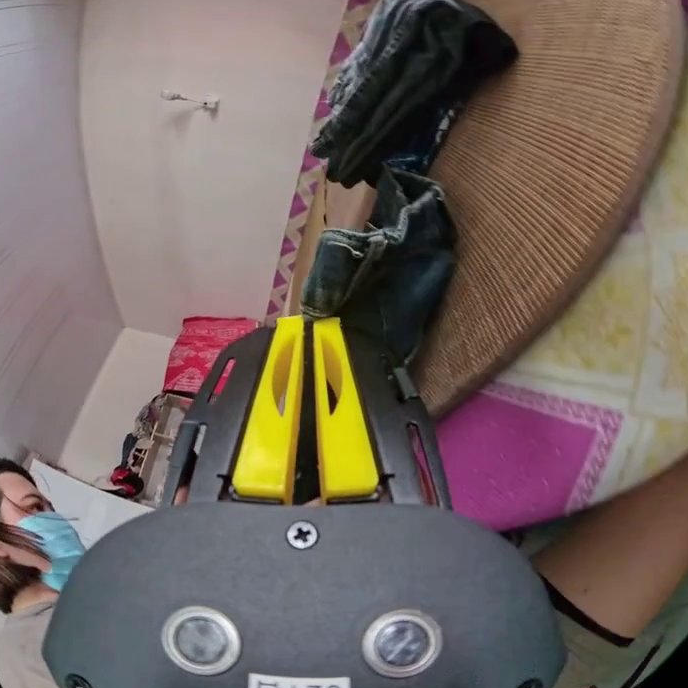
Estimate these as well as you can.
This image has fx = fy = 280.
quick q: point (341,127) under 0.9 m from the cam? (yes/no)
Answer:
yes
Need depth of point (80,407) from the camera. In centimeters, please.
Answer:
Looks like 237.0 cm.
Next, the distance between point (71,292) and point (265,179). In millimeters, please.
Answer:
Around 2210 mm, point to point.
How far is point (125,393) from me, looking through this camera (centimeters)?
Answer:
Approximately 264.9 cm.
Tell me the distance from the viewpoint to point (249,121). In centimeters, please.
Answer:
That's 148.7 cm.
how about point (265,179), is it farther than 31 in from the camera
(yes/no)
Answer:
yes
